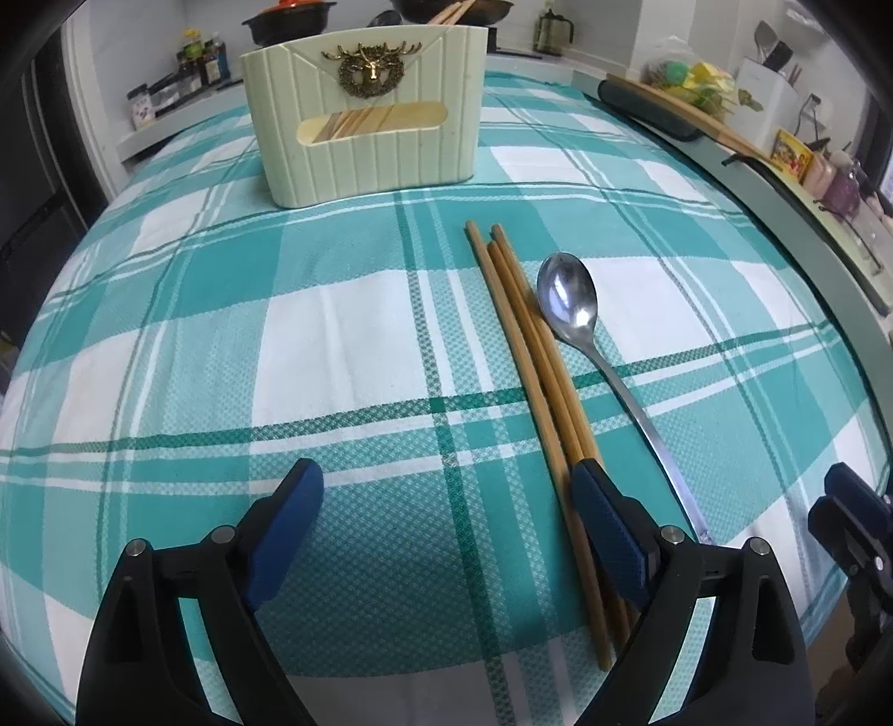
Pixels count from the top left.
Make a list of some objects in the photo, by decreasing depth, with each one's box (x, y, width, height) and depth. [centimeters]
- wooden chopstick: [314, 0, 162, 143], 17.1 cm
- metal spoon: [537, 252, 177, 292], 14.5 cm
- wooden chopstick: [491, 225, 140, 427], 12.7 cm
- wooden chopstick: [466, 222, 146, 449], 11.9 cm

